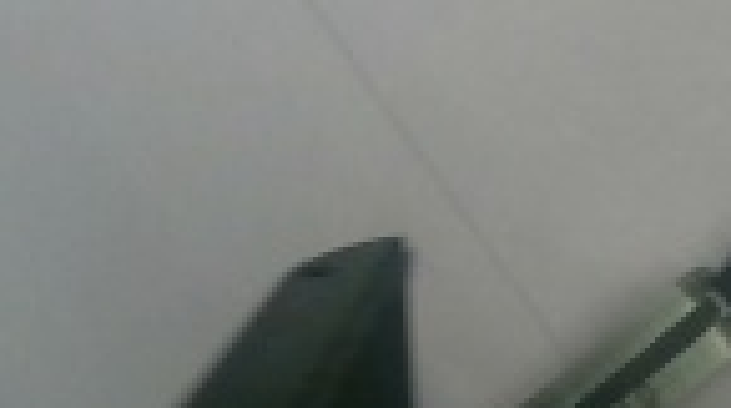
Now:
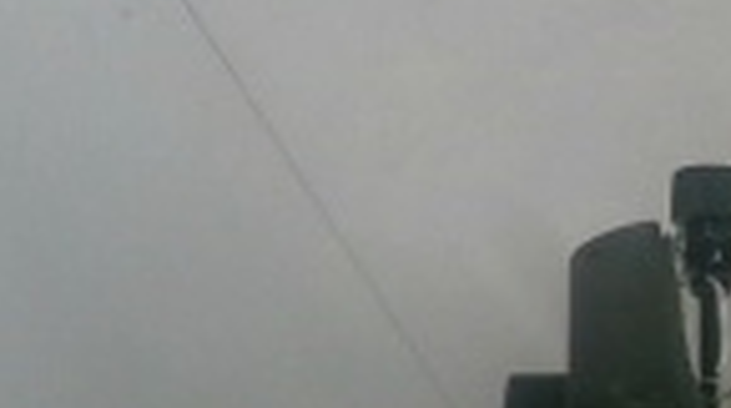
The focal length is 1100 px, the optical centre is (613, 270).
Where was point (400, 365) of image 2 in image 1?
[460, 250]
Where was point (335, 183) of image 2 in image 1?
[371, 33]
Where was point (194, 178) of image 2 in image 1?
[199, 29]
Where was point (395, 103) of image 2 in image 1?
out of view
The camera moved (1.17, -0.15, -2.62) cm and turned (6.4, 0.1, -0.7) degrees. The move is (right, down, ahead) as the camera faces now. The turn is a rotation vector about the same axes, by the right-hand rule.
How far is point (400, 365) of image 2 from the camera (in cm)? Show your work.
In image 1: (460, 250)
Lens distortion: small
With the camera's turn undone = (460, 250) rotated by (-6.4, -0.1, 0.7) degrees = (457, 371)
Parallax in x = 457 - 400 = 57 px
Pixels from centre = 457 - 613 = -156 px
Depth = (focal length * move right - pixels from centre * move ahead) / parallax = (1100 * 1.17 - (-156) * (-2.62)) / 57 = (1287 - 408.72) / 57 = 878.28 / 57 = 15.4 cm
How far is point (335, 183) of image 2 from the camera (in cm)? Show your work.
In image 1: (371, 33)
Lens distortion: small
With the camera's turn undone = (371, 33) rotated by (-6.4, -0.1, 0.7) degrees = (375, 156)
Parallax in x = 375 - 335 = 40 px
Pixels from centre = 375 - 613 = -238 px
Depth = (focal length * move right - pixels from centre * move ahead) / parallax = (1100 * 1.17 - (-238) * (-2.62)) / 40 = (1287 - 623.56) / 40 = 663.44 / 40 = 16.6 cm
